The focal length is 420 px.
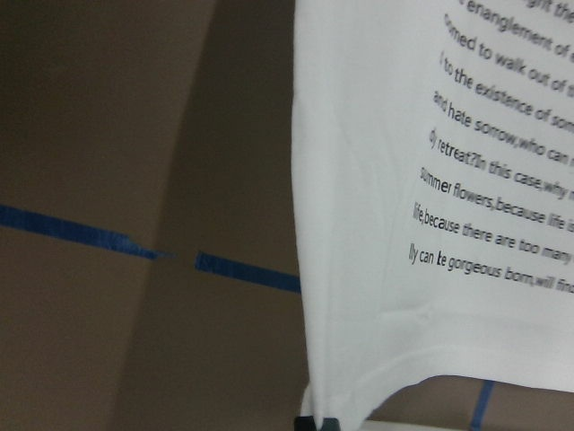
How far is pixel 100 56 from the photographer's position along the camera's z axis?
0.669ft

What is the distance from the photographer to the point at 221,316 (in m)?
0.238

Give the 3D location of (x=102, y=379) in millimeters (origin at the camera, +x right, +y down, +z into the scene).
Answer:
(-100, 87, 225)

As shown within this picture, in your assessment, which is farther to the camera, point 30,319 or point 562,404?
point 562,404

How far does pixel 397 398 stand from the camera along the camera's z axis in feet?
0.901

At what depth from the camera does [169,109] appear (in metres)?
0.216

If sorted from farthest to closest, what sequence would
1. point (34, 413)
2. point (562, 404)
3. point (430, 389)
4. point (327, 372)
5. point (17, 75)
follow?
point (562, 404) → point (430, 389) → point (34, 413) → point (17, 75) → point (327, 372)

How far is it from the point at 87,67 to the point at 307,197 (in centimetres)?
12.8

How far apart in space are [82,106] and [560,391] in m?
0.378

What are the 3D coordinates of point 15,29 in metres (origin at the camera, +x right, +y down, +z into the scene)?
(-0.126, -0.087, 0.192)

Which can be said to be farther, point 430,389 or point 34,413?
point 430,389

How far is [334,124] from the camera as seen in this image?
0.626ft

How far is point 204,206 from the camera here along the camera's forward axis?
0.226m

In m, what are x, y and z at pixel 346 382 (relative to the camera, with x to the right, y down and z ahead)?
(0.027, 0.075, 0.191)

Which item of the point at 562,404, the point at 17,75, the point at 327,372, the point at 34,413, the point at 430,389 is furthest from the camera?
the point at 562,404

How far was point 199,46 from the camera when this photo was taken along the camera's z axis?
21.6cm

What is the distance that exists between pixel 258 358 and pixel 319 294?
0.105 m

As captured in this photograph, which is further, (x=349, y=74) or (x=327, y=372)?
(x=349, y=74)

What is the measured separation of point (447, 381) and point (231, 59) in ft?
0.810

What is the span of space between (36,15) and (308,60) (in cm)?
13.0

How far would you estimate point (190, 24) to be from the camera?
0.701ft

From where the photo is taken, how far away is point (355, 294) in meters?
0.202

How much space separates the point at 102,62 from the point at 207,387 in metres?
0.184
